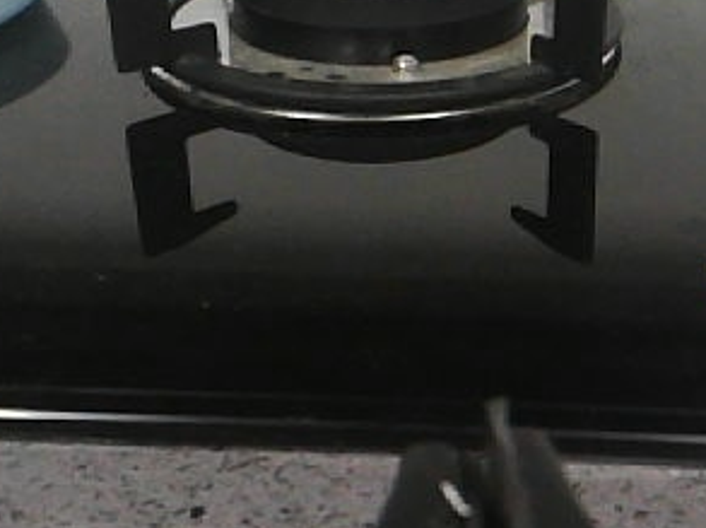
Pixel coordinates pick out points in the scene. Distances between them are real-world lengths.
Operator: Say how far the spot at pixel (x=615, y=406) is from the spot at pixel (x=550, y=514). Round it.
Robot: 15 centimeters
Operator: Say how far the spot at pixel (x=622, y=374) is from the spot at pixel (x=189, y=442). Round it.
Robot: 9 centimeters
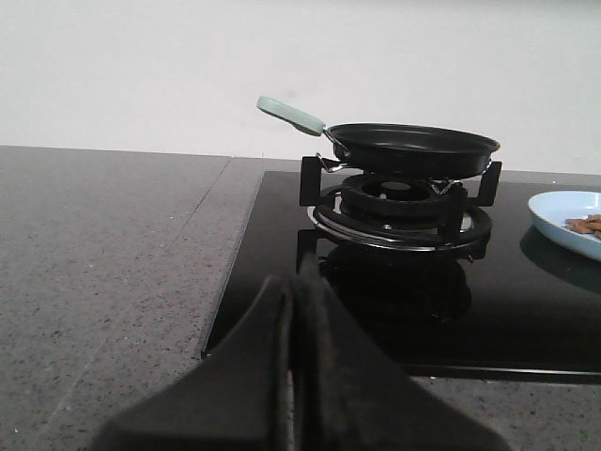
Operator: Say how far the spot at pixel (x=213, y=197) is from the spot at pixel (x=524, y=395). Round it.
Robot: 39 centimeters
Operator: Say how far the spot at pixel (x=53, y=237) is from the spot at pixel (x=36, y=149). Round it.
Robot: 38 centimeters
